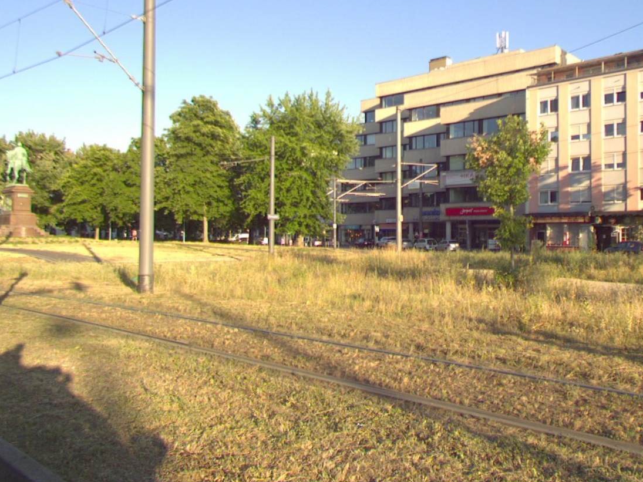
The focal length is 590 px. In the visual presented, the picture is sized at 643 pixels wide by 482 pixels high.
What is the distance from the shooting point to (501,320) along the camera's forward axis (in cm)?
1009

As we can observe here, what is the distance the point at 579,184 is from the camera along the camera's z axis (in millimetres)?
53078

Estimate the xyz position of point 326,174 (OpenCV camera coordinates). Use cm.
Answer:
(65, -670, 6032)

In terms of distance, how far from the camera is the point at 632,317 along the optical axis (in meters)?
9.02

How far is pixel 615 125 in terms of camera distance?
50699mm

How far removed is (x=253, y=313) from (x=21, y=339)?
4167 mm

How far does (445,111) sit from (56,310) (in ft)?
209

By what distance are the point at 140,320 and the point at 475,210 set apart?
6065 cm

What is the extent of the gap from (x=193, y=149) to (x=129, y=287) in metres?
46.5

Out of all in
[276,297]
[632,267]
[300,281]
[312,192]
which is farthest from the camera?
[312,192]

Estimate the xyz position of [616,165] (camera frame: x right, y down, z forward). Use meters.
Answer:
(26.87, -6.69, 50.73)

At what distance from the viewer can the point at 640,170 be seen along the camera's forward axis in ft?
161

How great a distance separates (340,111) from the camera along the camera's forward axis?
62007mm

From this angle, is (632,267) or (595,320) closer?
(595,320)

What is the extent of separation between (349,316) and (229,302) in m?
4.40

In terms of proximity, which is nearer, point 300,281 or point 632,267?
point 300,281

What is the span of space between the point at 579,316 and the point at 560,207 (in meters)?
47.4

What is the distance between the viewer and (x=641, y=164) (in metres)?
49.0

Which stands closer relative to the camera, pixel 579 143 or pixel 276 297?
pixel 276 297

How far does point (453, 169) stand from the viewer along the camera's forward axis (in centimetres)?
7120

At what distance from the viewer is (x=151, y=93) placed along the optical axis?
15616 millimetres

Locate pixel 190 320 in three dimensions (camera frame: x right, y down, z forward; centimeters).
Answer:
(-241, 143, 1137)

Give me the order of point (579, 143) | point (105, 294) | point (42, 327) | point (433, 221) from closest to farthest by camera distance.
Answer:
point (42, 327) → point (105, 294) → point (579, 143) → point (433, 221)
